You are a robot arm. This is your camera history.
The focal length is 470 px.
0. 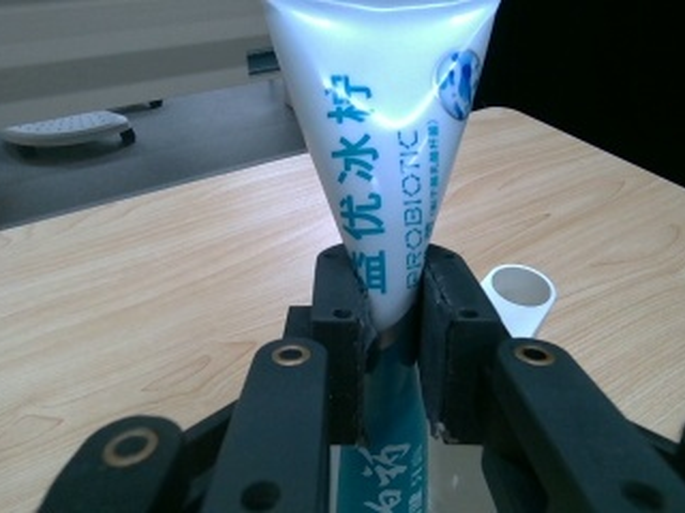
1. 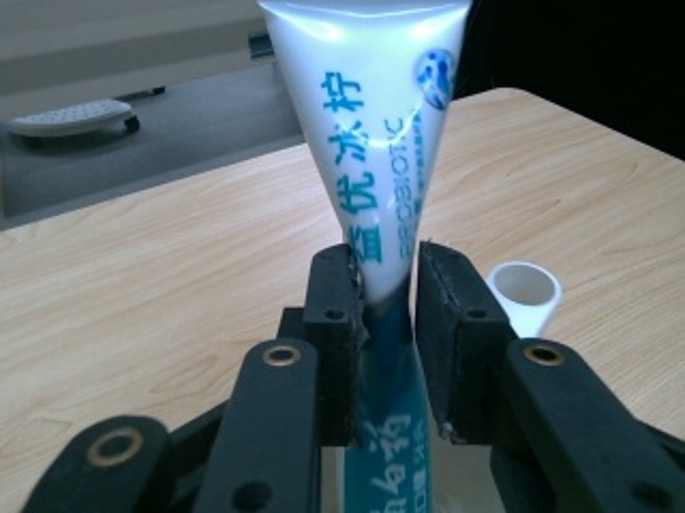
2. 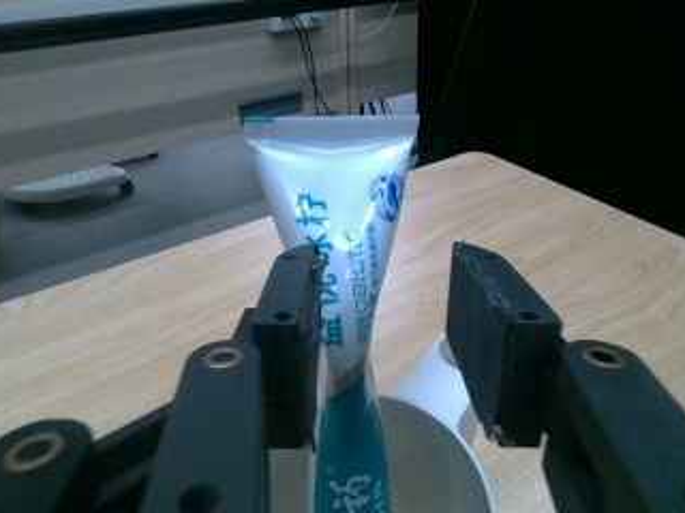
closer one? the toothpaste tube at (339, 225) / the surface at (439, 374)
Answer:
toothpaste tube at (339, 225)
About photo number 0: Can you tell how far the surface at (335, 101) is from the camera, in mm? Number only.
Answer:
77
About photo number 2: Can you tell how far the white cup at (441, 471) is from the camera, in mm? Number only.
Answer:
153
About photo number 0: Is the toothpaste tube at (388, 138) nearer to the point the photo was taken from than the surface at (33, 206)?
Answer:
yes
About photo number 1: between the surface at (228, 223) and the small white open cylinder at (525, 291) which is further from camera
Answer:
surface at (228, 223)
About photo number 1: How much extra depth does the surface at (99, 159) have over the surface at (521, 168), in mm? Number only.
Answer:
1240
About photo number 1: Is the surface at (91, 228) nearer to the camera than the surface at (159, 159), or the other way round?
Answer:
surface at (91, 228)
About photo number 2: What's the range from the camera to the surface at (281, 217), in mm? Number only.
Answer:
99
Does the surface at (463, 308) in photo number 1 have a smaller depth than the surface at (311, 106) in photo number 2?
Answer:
yes
